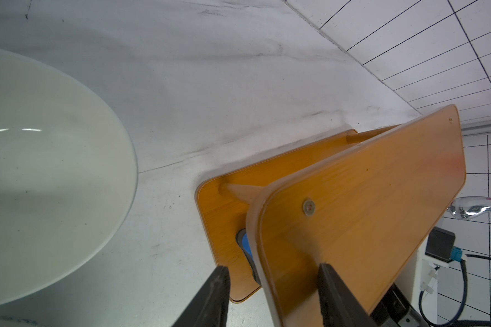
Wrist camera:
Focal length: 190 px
**The plain white bowl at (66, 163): how do the jaws need to move on all three axes to get there? Reply in plain English.**
15.9 cm left, 2.4 cm up and 7.0 cm forward to reach the plain white bowl.

